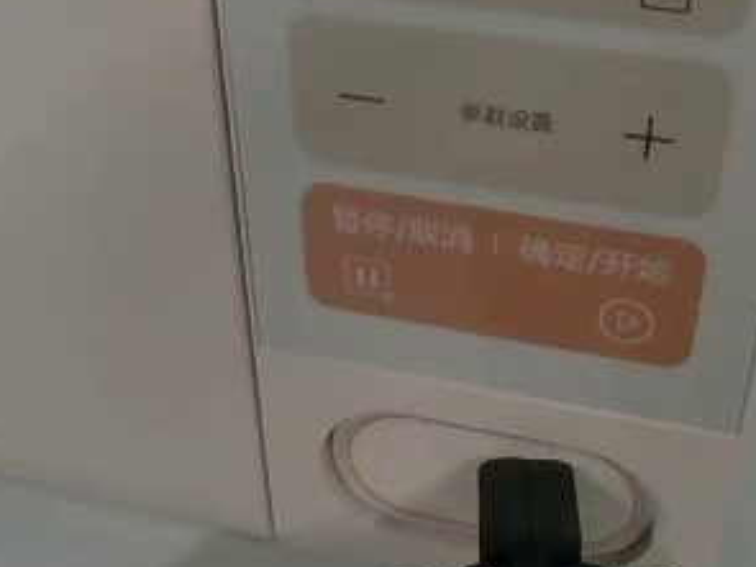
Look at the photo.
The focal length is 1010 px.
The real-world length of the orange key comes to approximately six centimetres.
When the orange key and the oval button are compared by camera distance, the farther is the oval button.
